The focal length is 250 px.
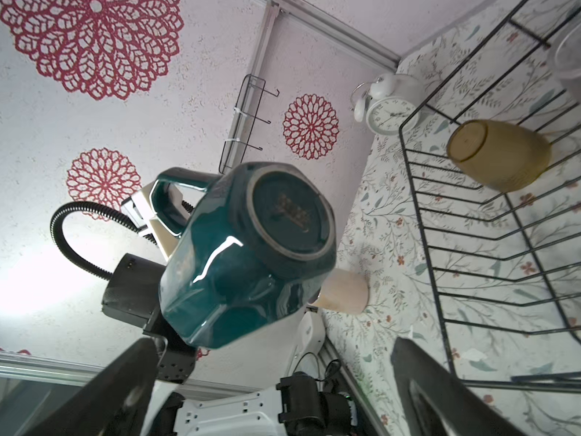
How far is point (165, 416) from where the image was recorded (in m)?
0.412

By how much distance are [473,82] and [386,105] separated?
5.57 inches

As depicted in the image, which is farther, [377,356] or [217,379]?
[217,379]

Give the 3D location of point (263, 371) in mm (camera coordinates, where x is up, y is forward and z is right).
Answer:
(-462, 800, -91)

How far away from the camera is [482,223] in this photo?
0.371 meters

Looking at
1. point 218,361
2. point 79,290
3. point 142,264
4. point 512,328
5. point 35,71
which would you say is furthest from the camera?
point 218,361

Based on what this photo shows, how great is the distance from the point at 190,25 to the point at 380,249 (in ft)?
2.214

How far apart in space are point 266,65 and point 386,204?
17.94 inches

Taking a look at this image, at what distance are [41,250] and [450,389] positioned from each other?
0.837 metres

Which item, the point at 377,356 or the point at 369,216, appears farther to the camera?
the point at 369,216

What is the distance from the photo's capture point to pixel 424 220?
18.35 inches

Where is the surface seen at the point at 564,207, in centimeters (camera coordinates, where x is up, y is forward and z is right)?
(1.1, 29.4, 30.5)

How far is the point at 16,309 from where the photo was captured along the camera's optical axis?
0.582m

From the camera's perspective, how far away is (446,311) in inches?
15.20

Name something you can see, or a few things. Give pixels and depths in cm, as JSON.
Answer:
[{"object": "white alarm clock", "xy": [387, 108], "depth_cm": 52.4}]

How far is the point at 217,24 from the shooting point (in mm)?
602

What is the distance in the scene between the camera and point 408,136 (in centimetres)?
56.4

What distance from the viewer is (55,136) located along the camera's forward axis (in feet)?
1.792
